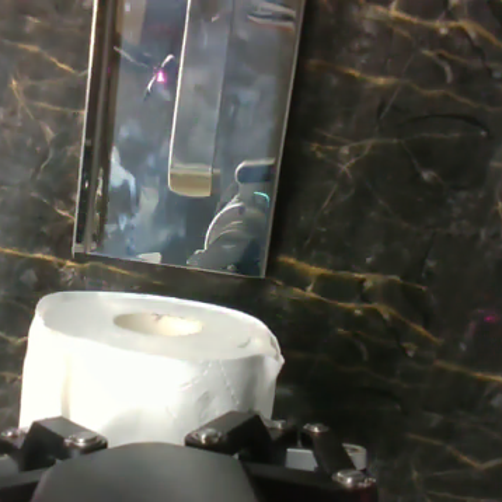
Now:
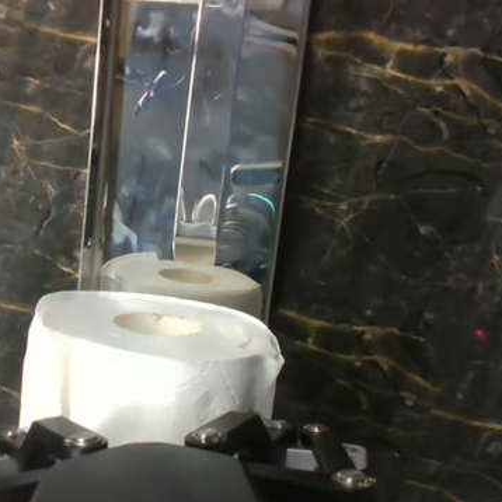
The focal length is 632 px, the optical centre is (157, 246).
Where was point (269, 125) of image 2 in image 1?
[271, 65]
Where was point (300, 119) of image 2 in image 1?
[302, 60]
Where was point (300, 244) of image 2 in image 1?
[301, 189]
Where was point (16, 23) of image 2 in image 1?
out of view
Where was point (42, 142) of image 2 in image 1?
[40, 82]
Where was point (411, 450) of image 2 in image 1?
[411, 402]
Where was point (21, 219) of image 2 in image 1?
[19, 162]
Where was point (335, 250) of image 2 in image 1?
[336, 195]
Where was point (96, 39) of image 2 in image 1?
out of view
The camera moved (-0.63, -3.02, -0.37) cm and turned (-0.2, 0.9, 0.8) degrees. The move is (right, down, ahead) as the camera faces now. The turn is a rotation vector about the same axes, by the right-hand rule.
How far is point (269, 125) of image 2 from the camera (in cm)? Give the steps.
In image 1: (271, 65)
Lens distortion: small
Corrected for the turn = (271, 65) rotated by (0.2, -0.9, -0.8) degrees = (258, 62)
Shift in y = 62 - 125 = -63 px
Pixels from centre = 62 - 246 = -184 px
Depth = (focal length · move down - pixels from centre · move ahead) / shift = (632 · (-3.02) - (-184) · (-0.37)) / (-63) = (-1908.64 - 68.08) / (-63) = -1976.72 / (-63) = 31.4 cm
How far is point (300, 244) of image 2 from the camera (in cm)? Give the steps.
In image 1: (301, 189)
Lens distortion: small
Corrected for the turn = (301, 189) rotated by (0.2, -0.9, -0.8) degrees = (290, 185)
Shift in y = 185 - 244 = -59 px
Pixels from centre = 185 - 246 = -61 px
Depth = (focal length · move down - pixels from centre · move ahead) / shift = (632 · (-3.02) - (-61) · (-0.37)) / (-59) = (-1908.64 - 22.57) / (-59) = -1931.21 / (-59) = 32.7 cm
